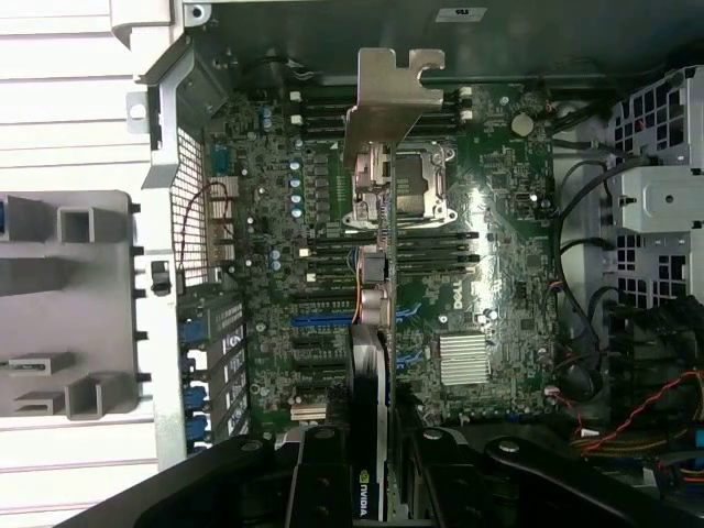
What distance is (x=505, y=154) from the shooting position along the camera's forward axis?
0.390 m

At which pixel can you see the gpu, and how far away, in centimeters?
(369, 373), 13.6 centimeters

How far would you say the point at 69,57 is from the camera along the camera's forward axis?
1.290 feet

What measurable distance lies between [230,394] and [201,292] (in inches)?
3.28

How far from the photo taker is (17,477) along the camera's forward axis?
40.6 cm

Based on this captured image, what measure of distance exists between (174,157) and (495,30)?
9.14 inches

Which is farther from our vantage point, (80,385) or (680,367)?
(80,385)

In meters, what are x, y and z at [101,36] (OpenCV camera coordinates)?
(-0.229, -0.213, 0.393)

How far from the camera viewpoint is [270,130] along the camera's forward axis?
38.3 cm

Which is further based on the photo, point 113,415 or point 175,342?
point 113,415

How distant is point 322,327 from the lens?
0.390m

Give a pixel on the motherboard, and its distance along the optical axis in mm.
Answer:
(506, 219), 392 mm

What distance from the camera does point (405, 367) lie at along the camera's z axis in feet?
1.289

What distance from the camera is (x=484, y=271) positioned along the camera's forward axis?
393 millimetres

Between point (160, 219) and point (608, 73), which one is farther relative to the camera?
point (608, 73)

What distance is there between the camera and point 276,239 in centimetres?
38.7

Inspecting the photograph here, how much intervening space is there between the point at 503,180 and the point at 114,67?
0.371 m

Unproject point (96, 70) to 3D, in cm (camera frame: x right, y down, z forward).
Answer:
(-23.5, -18.3, 39.4)

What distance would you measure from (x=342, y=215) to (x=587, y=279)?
9.51 inches
